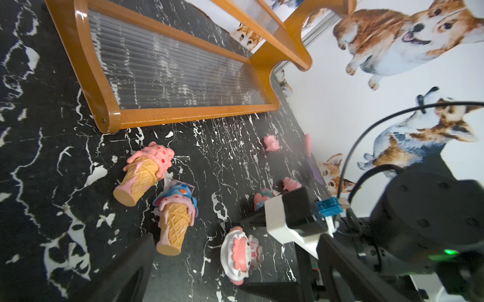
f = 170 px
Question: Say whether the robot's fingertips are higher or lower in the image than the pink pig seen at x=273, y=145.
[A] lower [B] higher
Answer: [A] lower

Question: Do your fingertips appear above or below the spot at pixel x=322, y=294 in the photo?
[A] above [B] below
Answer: [A] above

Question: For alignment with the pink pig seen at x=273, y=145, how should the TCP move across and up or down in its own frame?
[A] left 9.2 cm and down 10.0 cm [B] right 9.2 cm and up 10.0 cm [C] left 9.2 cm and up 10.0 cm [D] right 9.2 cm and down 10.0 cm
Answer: [D] right 9.2 cm and down 10.0 cm

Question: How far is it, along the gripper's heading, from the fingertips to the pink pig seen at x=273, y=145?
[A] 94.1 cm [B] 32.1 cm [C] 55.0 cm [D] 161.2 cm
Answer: [B] 32.1 cm

